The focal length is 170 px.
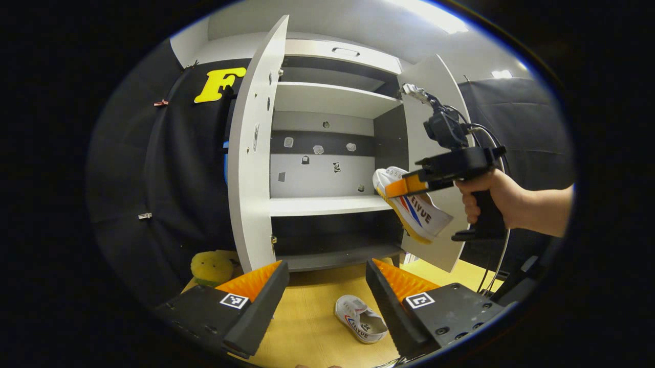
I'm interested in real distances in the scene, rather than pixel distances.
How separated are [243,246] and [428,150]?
53.2 centimetres

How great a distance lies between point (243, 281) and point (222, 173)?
2.452 feet

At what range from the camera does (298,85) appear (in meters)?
0.438

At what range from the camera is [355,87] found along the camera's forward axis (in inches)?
26.17

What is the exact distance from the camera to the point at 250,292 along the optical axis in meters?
0.082

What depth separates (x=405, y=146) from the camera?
0.543m

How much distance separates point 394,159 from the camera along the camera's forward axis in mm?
623

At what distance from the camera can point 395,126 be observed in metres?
0.591

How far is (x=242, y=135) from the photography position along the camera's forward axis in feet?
0.550

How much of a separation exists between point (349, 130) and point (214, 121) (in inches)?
27.74

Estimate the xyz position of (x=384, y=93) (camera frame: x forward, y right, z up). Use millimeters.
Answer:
(612, 270, 492)

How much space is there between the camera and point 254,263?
0.191 m

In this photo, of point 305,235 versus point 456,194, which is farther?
point 305,235

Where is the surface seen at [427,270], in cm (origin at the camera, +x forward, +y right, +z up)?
(52.9, 44.1, -41.7)

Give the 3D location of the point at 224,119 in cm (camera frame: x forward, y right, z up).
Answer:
(65.3, -52.0, 38.9)

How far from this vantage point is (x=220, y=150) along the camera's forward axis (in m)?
0.664

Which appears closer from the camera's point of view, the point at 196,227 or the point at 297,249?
the point at 297,249

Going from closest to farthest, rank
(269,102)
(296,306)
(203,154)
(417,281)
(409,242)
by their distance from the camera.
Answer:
1. (417,281)
2. (269,102)
3. (296,306)
4. (409,242)
5. (203,154)

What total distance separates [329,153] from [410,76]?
0.528 m

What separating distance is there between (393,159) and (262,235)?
0.578 meters

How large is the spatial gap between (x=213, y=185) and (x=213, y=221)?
0.684ft

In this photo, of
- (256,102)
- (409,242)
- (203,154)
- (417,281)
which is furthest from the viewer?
(203,154)

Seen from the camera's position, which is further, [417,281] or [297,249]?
[297,249]
